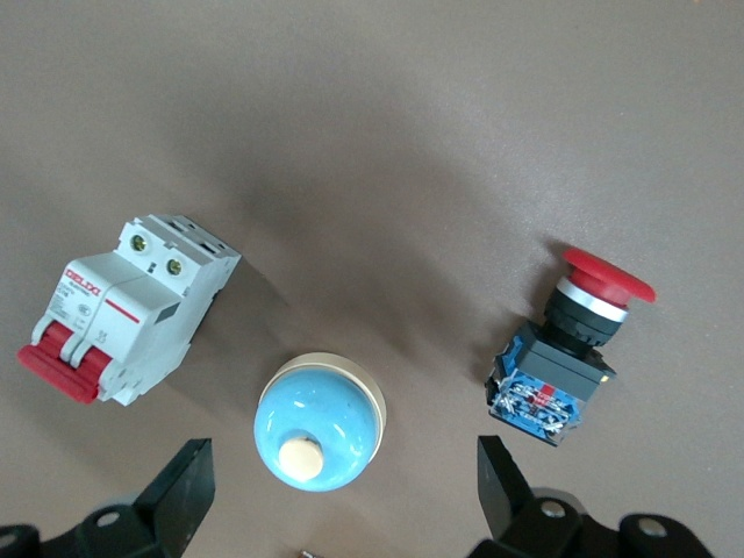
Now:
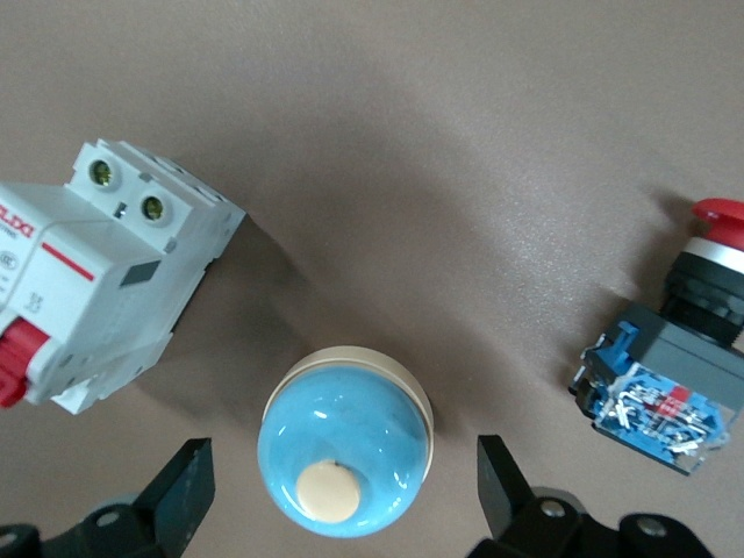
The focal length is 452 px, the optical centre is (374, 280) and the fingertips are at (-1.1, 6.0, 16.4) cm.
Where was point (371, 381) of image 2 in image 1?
[334, 380]
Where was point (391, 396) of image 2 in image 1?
[349, 391]
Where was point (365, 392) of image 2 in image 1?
[330, 388]
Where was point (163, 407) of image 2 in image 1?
[185, 397]
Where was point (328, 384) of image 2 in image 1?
[304, 382]
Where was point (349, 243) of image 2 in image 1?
[318, 276]
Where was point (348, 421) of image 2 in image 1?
[318, 409]
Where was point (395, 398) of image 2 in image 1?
[352, 392]
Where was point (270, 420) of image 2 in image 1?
[263, 407]
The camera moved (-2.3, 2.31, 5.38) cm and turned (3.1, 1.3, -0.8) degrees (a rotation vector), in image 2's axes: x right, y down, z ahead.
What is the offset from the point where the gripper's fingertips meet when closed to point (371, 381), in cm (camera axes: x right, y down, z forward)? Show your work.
Same point in image 1: (334, 380)
Lens distortion: small
Corrected for the turn = (334, 380) rotated by (-3.1, -1.3, 0.8) degrees = (321, 406)
Parallax in x = 321 - 371 = -50 px
Pixels from centre = 321 - 374 = -53 px
Depth = (focal length × move right - pixels from centre × move ahead) / parallax = (452 × (-2.3) - (-53) × 5.38) / (-50) = (-1039.6 - (-285.14)) / (-50) = -754.46 / (-50) = 15.1 cm
Right of the camera = (x - centre x) × depth / focal length = (371 - 374) × 15.1 / 452 = -0.1 cm
Down from the camera = (y - centre y) × depth / focal length = (381 - 280) × 15.1 / 452 = 3.4 cm
From the fingertips = (right, down, depth) - fingertips = (-0.1, 3.4, 15.1) - (-1.1, 6.0, 16.4) = (1.0, -2.6, -1.3) cm
Between the fingers? no
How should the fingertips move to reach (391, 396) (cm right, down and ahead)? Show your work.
Same point in image 1: (349, 391)
Lens distortion: small
Corrected for the turn = (349, 391) rotated by (-3.1, -1.3, 0.8) degrees = (336, 417)
Parallax in x = 336 - 391 = -55 px
Pixels from centre = 336 - 374 = -38 px
Depth = (focal length × move right - pixels from centre × move ahead) / parallax = (452 × (-2.3) - (-38) × 5.38) / (-55) = (-1039.6 - (-204.44)) / (-55) = -835.16 / (-55) = 15.2 cm
Right of the camera = (x - centre x) × depth / focal length = (391 - 374) × 15.2 / 452 = 0.6 cm
Down from the camera = (y - centre y) × depth / focal length = (396 - 280) × 15.2 / 452 = 3.9 cm
From the fingertips = (right, down, depth) - fingertips = (0.6, 3.9, 15.2) - (-1.1, 6.0, 16.4) = (1.7, -2.1, -1.2) cm
Between the fingers? no
